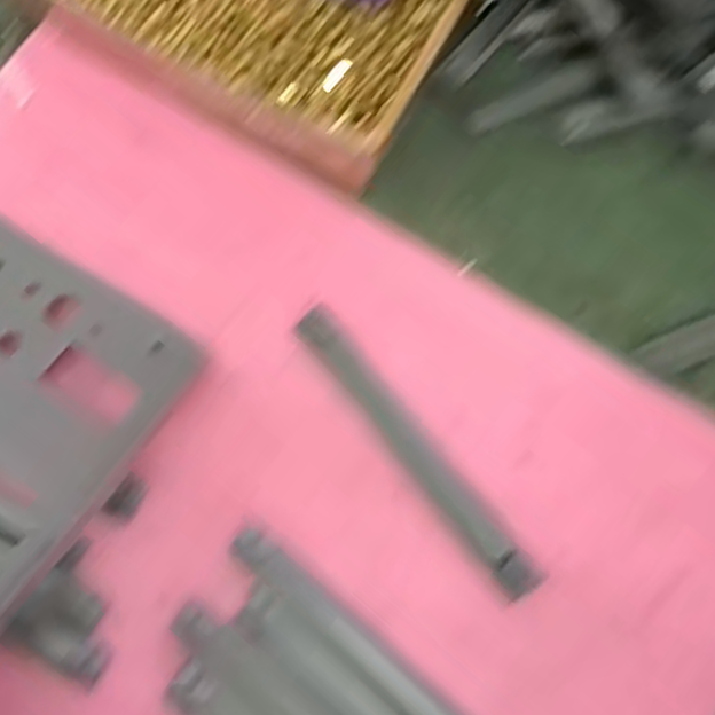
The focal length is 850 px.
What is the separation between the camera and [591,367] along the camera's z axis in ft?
1.334

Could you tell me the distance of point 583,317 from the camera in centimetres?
41.2

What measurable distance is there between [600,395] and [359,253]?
129 millimetres

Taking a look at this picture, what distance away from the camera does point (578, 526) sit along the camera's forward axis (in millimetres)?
394

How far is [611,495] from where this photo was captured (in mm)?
399

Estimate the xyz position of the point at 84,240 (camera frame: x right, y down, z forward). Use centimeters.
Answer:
(-13.0, -5.6, 39.3)

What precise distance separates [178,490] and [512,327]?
16.8 centimetres

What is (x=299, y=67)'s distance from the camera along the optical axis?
37.3 cm

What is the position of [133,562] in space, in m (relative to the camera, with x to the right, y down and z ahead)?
(-0.093, 0.082, 0.364)

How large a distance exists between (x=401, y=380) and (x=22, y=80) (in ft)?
0.759

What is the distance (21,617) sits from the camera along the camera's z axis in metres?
0.349

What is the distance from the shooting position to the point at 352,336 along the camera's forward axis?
389mm

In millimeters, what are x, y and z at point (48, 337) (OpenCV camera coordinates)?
(-133, -9, 362)

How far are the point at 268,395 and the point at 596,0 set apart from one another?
23.3 centimetres

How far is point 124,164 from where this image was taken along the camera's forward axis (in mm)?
394

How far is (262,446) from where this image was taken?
377 millimetres

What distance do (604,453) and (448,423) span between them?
0.073m

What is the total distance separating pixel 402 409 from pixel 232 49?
0.586 feet

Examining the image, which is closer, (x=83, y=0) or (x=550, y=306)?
(x=83, y=0)

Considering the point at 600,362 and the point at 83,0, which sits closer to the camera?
the point at 83,0
